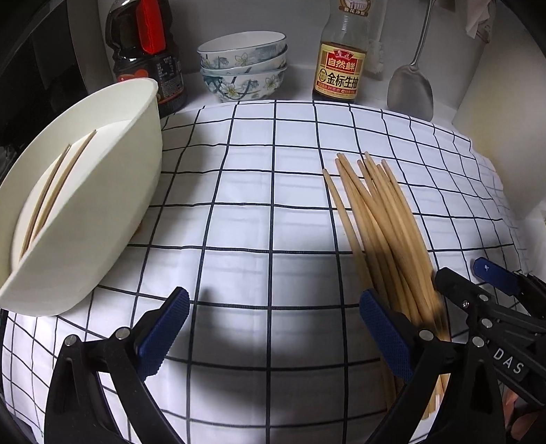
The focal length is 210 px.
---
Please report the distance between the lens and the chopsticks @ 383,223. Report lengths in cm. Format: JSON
{"result_cm": 15.8}
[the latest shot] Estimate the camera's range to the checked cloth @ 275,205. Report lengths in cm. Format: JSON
{"result_cm": 16.7}
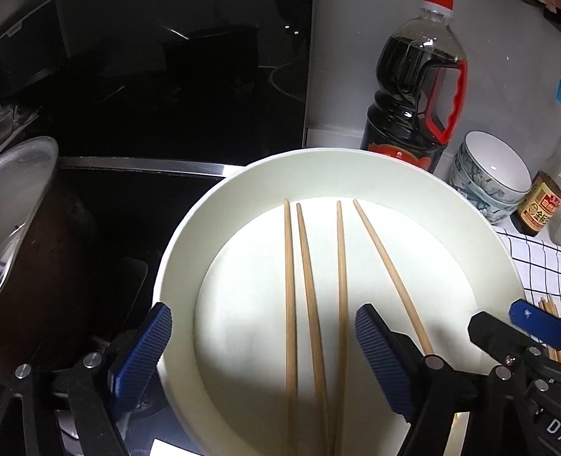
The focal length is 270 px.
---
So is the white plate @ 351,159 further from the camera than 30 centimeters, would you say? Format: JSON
{"result": false}
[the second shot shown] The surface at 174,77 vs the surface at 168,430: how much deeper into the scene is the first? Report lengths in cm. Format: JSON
{"result_cm": 10.9}
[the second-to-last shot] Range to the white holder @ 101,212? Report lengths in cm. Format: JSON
{"result_cm": 9.4}
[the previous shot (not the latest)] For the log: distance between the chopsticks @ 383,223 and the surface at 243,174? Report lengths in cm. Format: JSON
{"result_cm": 12.6}
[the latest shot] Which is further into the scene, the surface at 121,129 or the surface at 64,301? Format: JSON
{"result": "surface at 121,129"}
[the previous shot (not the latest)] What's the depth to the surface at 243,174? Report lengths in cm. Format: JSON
{"result_cm": 18.5}
